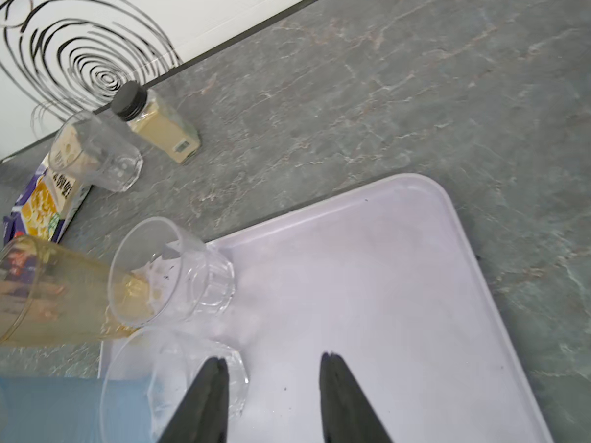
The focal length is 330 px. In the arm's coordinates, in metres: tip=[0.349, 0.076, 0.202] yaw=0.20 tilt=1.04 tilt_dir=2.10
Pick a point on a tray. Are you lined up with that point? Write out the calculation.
Tray: pixel (358, 274)
Where the gripper would land, going straight down: (392, 369)
Offset right in the picture ≈ -0.016 m
Offset up in the picture ≈ 0.066 m
Picture right, in the arm's axes = (cos(yaw), sin(yaw)) = (cos(0.20), sin(0.20)) = (0.980, 0.199)
Picture up, in the arm's axes = (-sin(yaw), cos(yaw)) = (-0.199, 0.980)
Move = offset right × picture right + offset up × picture up = -0.016 × (0.980, 0.199) + 0.066 × (-0.199, 0.980) = (-0.029, 0.061) m
New position = tip + move = (0.349, 0.076) + (-0.029, 0.061) = (0.320, 0.137) m
Distance to move = √((-0.029)² + 0.061²) = 0.068 m
Lined up (within 0.02 m)? 0.068 ≥ 0.02, so no
